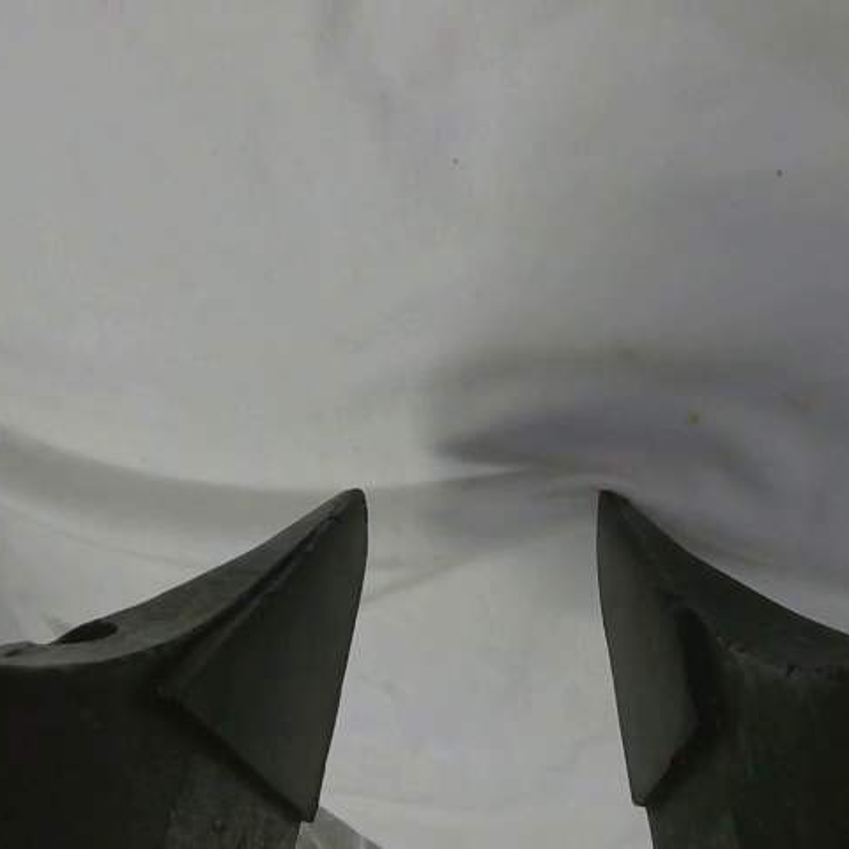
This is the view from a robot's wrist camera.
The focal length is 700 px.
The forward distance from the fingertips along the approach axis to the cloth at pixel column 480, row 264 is 2.7 centimeters.
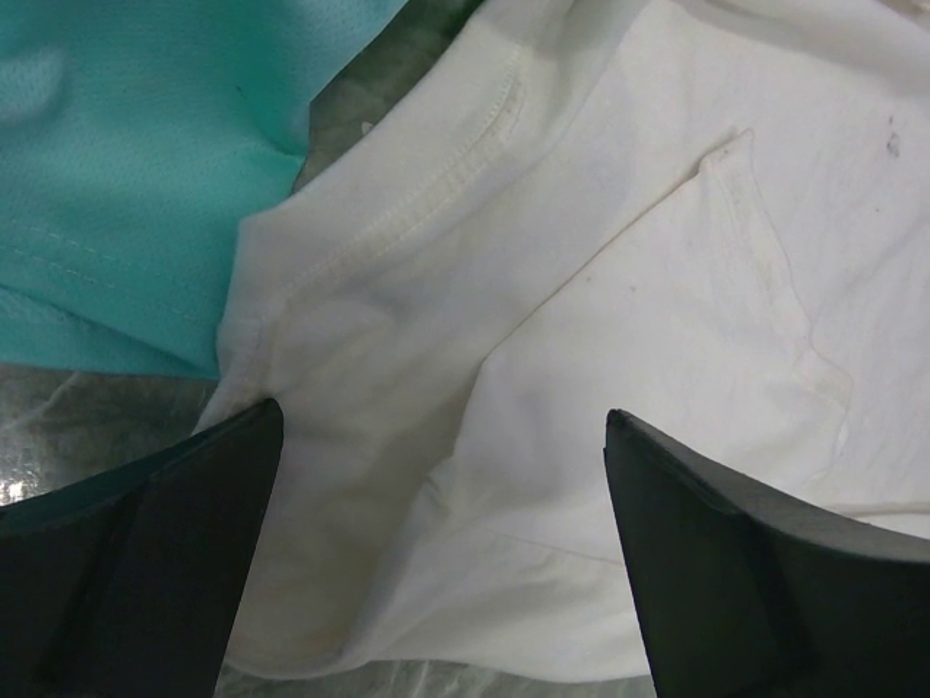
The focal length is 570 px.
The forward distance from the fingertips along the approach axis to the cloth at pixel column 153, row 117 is 3.6 centimeters.
